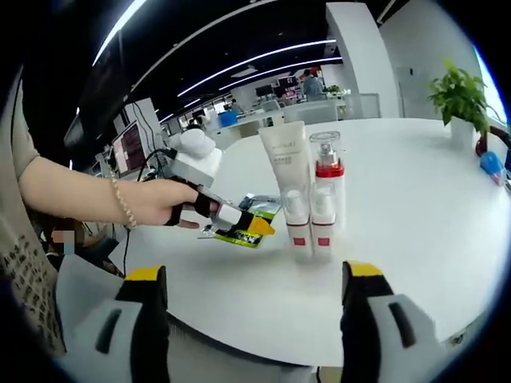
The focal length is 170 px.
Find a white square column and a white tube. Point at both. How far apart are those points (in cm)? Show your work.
White square column: pixel (361, 81), depth: about 165.7 cm
White tube: pixel (284, 141), depth: about 19.9 cm
Offset in the image plane: about 214.3 cm
Depth offset = 165.7 - 19.9 = 145.8 cm
Total distance = sqrt(offset in the image plane^2 + depth offset^2) = sqrt(214.3^2 + 145.8^2) = 259.2 cm
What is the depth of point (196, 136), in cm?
20.8
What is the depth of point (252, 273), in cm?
23.8
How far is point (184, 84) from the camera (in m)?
3.865
